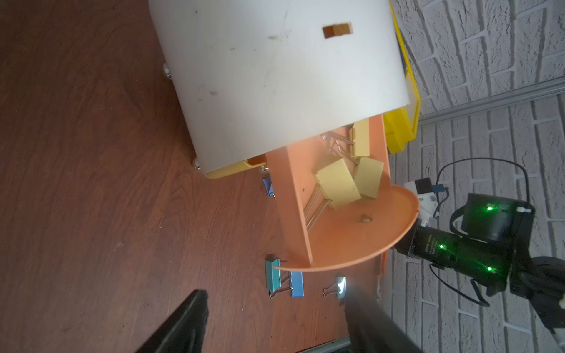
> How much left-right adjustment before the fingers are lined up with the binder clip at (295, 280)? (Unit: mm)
Right 34 mm.
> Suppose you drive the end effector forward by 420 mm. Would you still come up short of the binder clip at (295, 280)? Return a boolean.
False
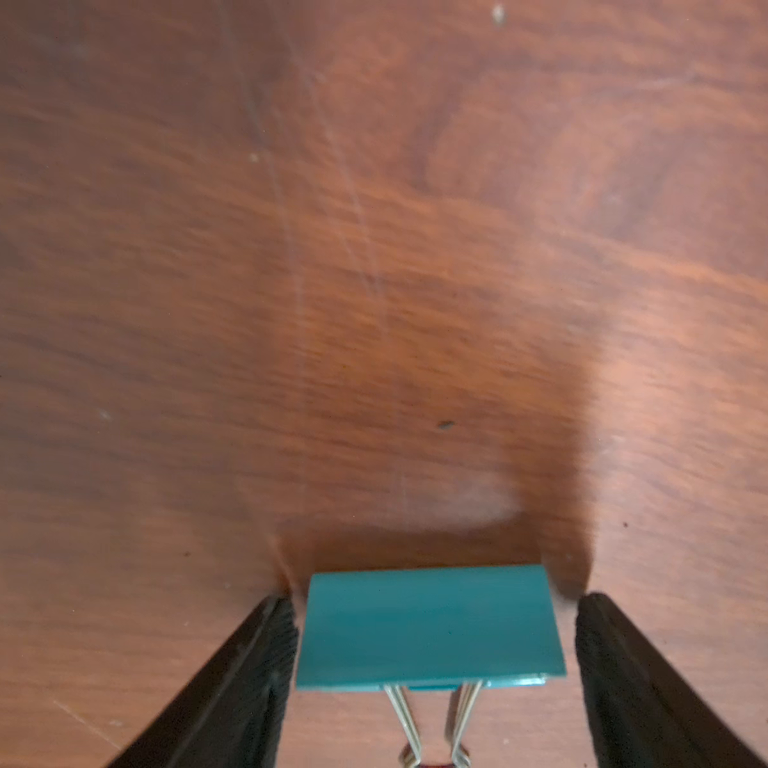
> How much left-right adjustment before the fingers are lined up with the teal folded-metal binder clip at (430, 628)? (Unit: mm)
Left 2 mm.
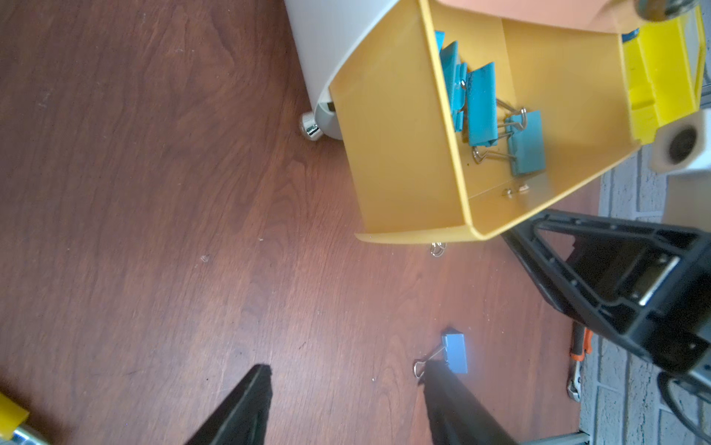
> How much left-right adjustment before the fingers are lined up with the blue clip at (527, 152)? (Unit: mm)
Right 160 mm.
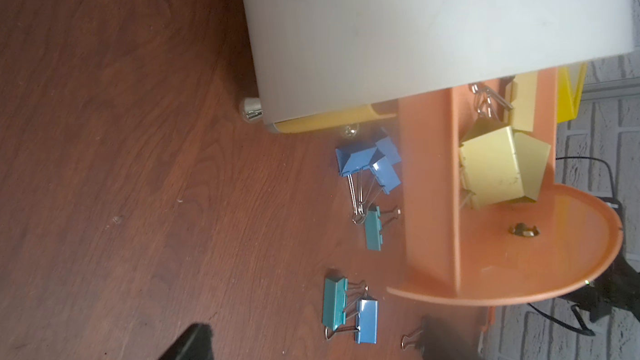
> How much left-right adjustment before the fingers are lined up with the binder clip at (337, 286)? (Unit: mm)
Right 19 mm.
